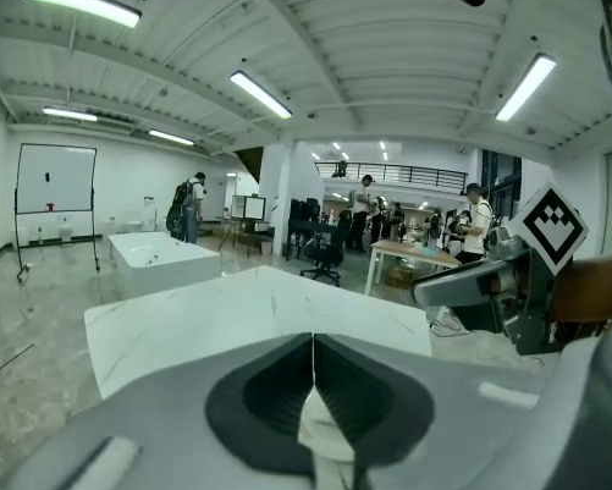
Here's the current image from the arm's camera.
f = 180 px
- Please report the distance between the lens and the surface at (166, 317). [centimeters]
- Approx. 37.6 cm
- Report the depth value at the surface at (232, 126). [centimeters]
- Approx. 368.4 cm
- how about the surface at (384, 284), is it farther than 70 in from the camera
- Yes
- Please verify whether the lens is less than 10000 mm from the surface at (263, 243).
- Yes
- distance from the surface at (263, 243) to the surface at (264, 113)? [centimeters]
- Approx. 278.2 cm
